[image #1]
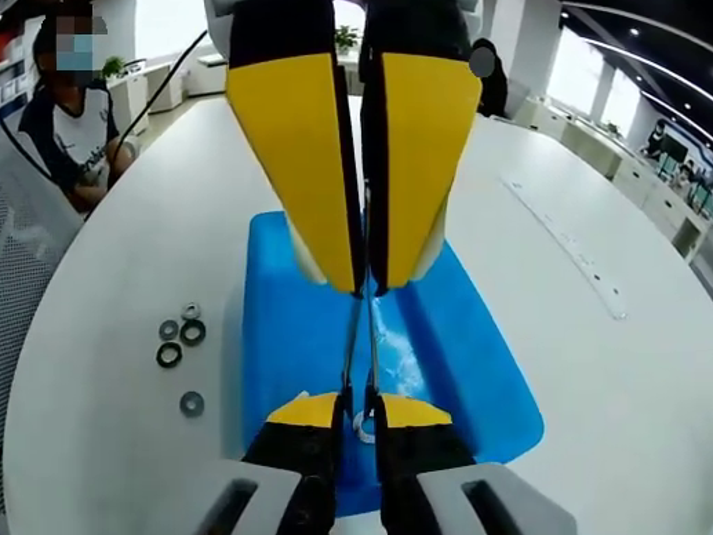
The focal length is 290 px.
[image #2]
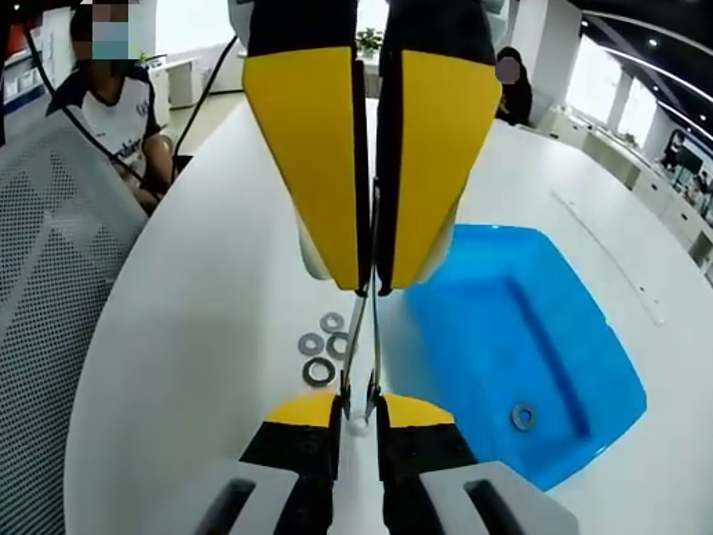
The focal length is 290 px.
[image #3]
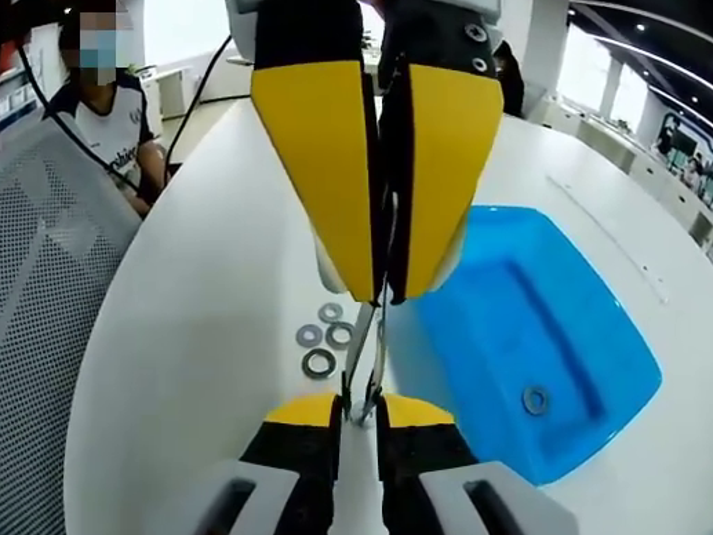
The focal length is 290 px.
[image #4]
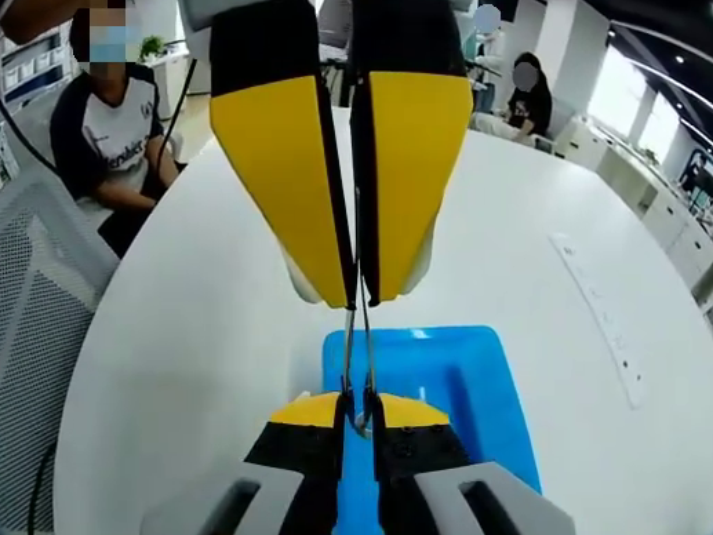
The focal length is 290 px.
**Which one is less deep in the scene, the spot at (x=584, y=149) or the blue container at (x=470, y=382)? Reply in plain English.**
The blue container at (x=470, y=382) is the nearer one.

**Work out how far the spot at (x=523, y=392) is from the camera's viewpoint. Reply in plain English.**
Approximately 211 mm.

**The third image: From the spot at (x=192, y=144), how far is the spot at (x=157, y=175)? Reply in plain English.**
They're about 2146 mm apart.

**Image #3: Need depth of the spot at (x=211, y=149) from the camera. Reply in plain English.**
About 369 mm from the camera.

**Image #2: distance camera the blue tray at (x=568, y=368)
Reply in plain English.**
Estimated at 162 mm.

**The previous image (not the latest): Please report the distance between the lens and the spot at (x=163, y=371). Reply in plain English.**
About 137 mm from the camera.

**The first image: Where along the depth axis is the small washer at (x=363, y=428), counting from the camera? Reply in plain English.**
I'd estimate 137 mm.

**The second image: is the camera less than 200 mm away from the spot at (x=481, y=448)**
Yes.

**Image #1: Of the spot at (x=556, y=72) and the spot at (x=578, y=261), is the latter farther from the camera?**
No.

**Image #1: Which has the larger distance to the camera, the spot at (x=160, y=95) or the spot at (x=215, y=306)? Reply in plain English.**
It would be the spot at (x=160, y=95).

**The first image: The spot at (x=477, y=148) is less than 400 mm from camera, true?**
No.

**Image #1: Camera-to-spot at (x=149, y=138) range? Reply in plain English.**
Close to 2289 mm.

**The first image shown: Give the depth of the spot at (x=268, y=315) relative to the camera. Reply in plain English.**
182 mm.

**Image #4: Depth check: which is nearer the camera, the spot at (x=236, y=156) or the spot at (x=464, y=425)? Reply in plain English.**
Should be the spot at (x=236, y=156).

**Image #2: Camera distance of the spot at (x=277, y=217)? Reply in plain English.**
The depth is 261 mm.

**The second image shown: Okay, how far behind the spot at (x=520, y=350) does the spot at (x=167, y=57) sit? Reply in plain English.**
2632 mm farther.

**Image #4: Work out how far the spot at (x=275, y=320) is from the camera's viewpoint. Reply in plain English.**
Roughly 234 mm from the viewpoint.

